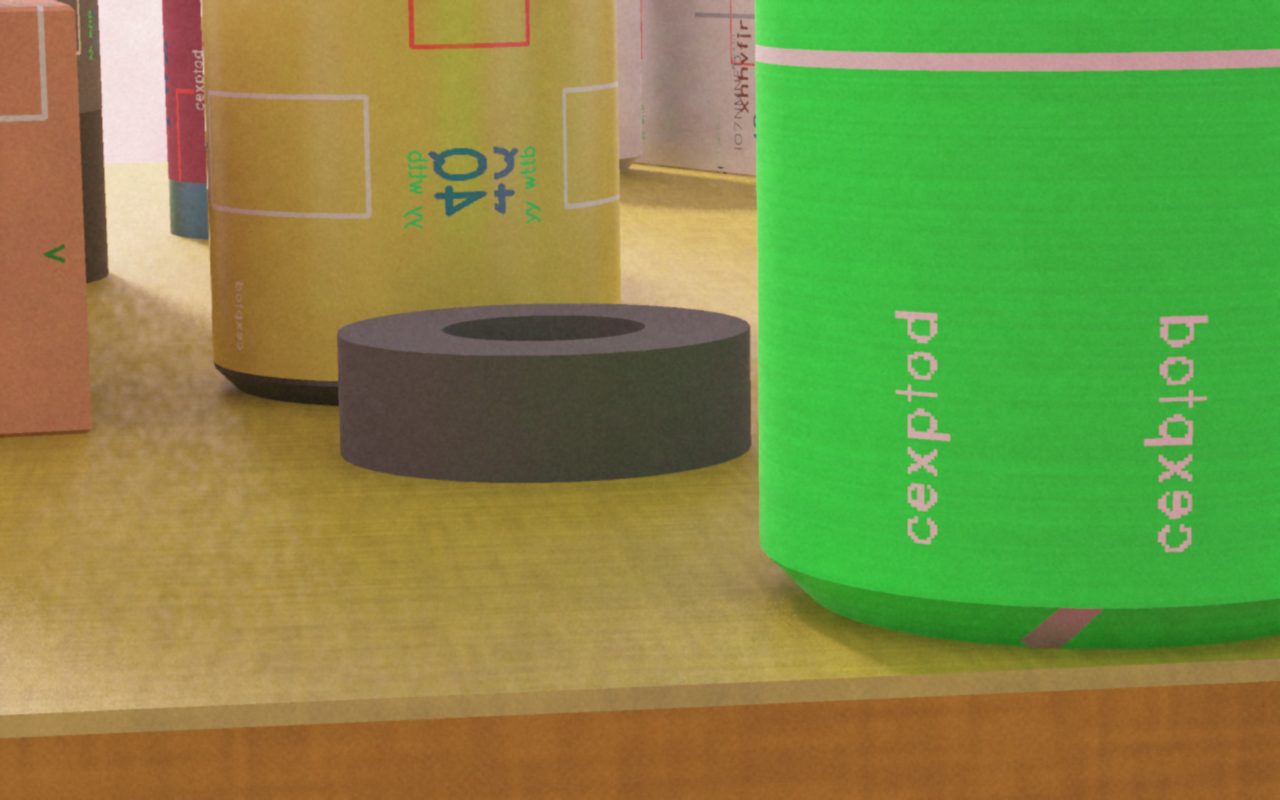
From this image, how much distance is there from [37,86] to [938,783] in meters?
0.228

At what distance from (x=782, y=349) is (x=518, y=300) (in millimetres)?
175

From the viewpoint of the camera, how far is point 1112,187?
340 millimetres

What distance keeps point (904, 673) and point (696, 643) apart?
0.028m

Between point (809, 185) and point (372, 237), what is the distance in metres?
0.185

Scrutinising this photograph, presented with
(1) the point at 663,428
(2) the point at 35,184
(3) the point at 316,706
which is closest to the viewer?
(3) the point at 316,706

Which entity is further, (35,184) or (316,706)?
(35,184)

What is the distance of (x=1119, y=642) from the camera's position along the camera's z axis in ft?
1.156

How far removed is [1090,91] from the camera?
0.338m

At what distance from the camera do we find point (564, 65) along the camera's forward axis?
540 millimetres

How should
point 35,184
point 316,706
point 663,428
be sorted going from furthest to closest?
point 35,184, point 663,428, point 316,706

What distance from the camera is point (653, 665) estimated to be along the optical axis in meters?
0.349

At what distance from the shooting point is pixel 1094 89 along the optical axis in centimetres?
33.8

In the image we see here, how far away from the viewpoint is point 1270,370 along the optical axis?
1.135 feet

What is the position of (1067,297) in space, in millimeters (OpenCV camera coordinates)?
(46, -11, 342)

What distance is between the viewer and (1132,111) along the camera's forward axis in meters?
0.338

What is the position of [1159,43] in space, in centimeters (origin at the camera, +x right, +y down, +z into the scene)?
(5.6, -3.8, 33.7)

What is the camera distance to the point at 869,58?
349 millimetres

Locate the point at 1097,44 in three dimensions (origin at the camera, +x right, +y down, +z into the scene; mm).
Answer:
(49, -38, 338)

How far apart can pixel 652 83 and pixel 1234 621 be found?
733mm

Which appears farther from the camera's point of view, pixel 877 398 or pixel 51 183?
pixel 51 183

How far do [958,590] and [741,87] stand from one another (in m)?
0.683

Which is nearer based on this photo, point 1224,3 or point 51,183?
point 1224,3
